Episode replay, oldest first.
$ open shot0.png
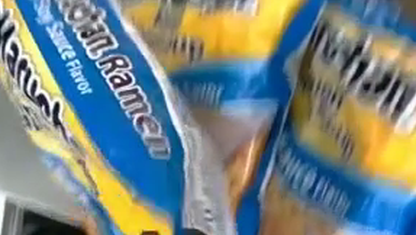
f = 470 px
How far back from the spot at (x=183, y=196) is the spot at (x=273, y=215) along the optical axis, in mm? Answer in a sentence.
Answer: The spot at (x=273, y=215) sits 49 mm further back.
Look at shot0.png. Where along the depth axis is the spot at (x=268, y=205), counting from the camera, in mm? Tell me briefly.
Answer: Around 182 mm.
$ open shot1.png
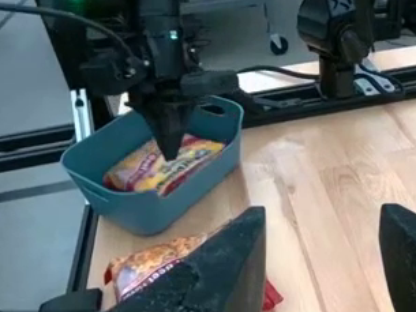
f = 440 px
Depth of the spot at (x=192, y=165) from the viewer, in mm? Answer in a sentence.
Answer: The spot at (x=192, y=165) sits about 547 mm away.
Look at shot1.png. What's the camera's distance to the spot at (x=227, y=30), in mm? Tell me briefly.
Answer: 3288 mm from the camera.
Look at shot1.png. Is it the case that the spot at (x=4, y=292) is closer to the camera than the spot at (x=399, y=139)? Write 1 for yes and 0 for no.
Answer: 0
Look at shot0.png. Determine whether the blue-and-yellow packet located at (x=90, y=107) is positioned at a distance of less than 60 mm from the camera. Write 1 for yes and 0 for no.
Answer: 0
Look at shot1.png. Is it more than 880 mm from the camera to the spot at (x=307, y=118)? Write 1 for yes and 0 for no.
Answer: 0
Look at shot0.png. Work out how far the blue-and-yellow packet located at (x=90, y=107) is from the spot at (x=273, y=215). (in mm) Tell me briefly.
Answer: Around 82 mm.
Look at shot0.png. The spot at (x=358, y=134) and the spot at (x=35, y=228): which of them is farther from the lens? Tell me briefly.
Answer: The spot at (x=35, y=228), by depth.
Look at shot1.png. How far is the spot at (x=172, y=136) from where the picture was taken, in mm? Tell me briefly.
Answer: 500 mm, roughly.
